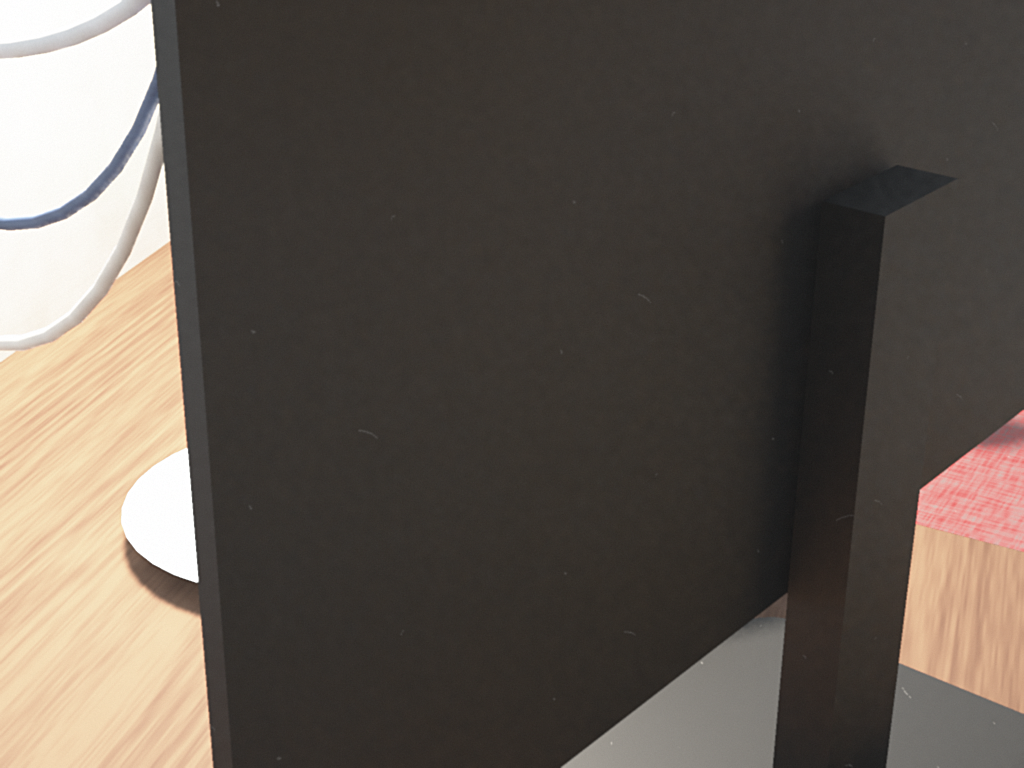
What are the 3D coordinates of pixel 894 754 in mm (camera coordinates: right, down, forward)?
(169, 163, 759)

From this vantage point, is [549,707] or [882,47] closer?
[549,707]

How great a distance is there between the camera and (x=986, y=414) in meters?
0.795

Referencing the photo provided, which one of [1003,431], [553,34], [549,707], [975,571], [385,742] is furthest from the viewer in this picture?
[1003,431]

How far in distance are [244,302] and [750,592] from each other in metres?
0.311

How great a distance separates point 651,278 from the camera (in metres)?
0.537

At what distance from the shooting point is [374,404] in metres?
0.449

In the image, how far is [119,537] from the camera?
945mm

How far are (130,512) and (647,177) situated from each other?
503mm

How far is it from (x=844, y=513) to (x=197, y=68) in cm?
35.5

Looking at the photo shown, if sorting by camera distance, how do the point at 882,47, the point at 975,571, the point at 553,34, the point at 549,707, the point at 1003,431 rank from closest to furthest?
1. the point at 553,34
2. the point at 549,707
3. the point at 882,47
4. the point at 975,571
5. the point at 1003,431

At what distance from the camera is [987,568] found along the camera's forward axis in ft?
3.026

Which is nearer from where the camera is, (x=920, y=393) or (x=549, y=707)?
(x=549, y=707)

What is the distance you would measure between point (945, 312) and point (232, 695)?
15.68 inches

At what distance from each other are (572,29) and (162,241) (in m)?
0.934

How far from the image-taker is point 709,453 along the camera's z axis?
59.8cm

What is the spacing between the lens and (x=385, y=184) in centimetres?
42.9

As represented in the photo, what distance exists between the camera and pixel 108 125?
125.3 centimetres

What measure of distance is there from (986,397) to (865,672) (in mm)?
162

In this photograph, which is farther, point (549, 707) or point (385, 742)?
point (549, 707)

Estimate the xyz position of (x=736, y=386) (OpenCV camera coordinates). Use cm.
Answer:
(7.8, 0.1, 60.0)

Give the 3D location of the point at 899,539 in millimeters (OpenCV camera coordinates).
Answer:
(154, 62, 685)

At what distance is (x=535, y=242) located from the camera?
485mm
